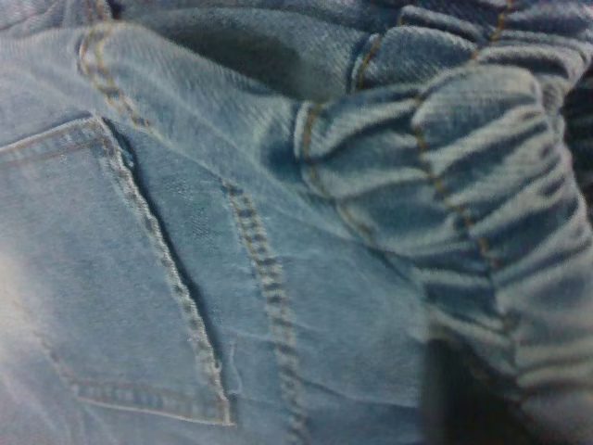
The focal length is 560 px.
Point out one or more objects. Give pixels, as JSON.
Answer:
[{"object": "ruffled elastic", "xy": [463, 204]}, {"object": "pocket", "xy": [111, 278]}]

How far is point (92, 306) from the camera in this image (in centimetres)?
22.5

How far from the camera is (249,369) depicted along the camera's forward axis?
193mm

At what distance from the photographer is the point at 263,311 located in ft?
0.584

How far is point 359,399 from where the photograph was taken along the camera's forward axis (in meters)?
0.172
